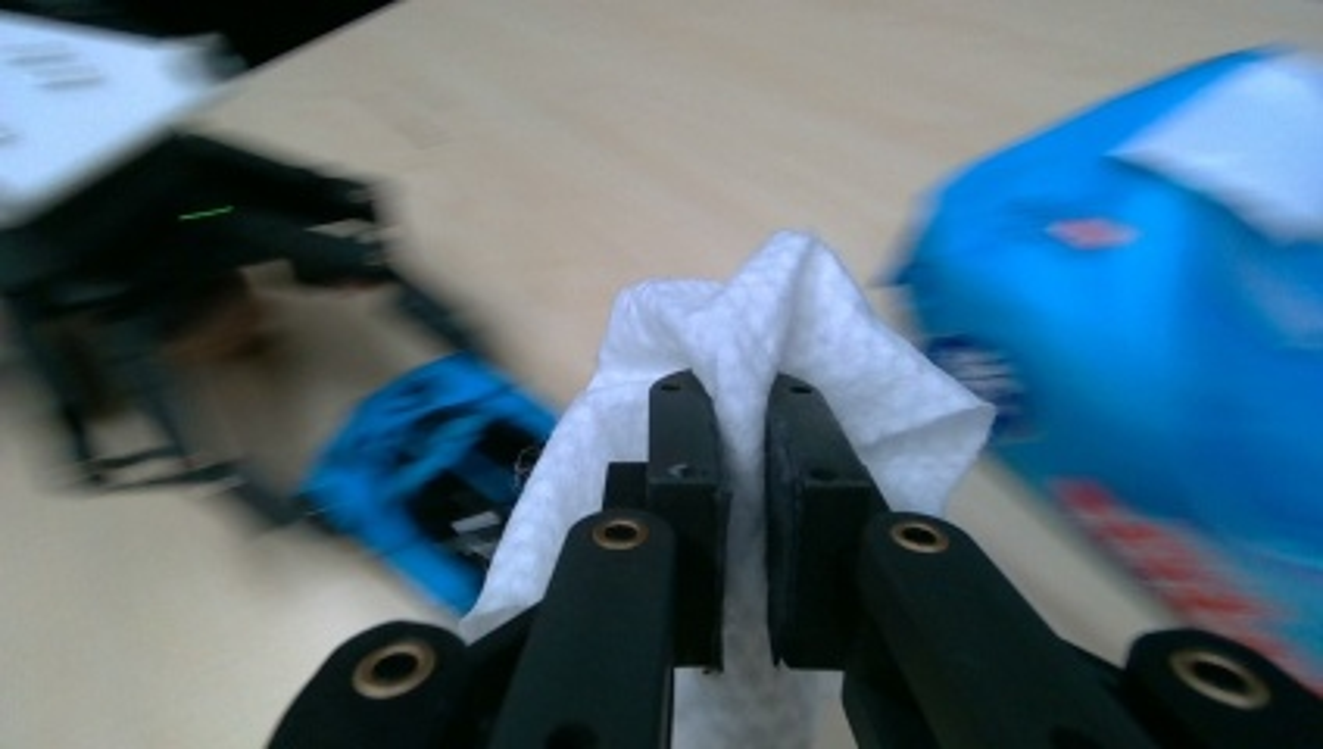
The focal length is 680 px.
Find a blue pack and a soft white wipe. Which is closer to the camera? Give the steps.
Blue pack: at (419, 472), depth ≈ 20.0 cm
Soft white wipe: at (787, 319), depth ≈ 9.4 cm
Comparison: 9.4 < 20.0
Closer: soft white wipe
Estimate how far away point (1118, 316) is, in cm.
14.7
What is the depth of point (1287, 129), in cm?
14.8
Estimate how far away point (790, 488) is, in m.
0.07
